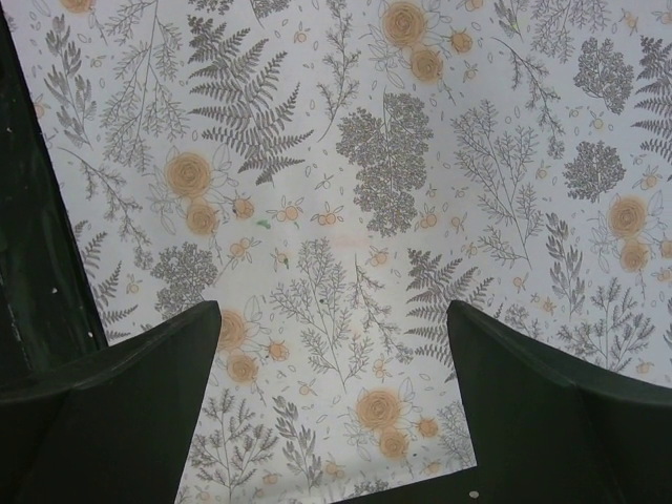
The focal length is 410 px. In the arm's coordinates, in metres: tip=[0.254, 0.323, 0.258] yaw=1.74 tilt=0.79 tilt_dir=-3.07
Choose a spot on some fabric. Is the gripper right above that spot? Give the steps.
Fabric: at (332, 168)
Going straight down, the gripper lands at: (312, 255)
Offset right in the image ≈ 0.019 m
Offset up in the image ≈ 0.081 m
Image right, in the arm's axes = (cos(yaw), sin(yaw)) = (cos(1.74), sin(1.74)) = (-0.168, 0.986)
Image up, in the arm's axes = (-sin(yaw), cos(yaw)) = (-0.986, -0.168)
Move = offset right · image right + offset up · image up = 0.019 · (-0.168, 0.986) + 0.081 · (-0.986, -0.168) = (-0.083, 0.005) m
Target = tip + move = (0.254, 0.323) + (-0.083, 0.005) = (0.171, 0.328) m
Distance to move = √((-0.083)² + 0.005²) = 0.083 m
Lined up (within 0.02 m)? 0.083 ≥ 0.02, so no
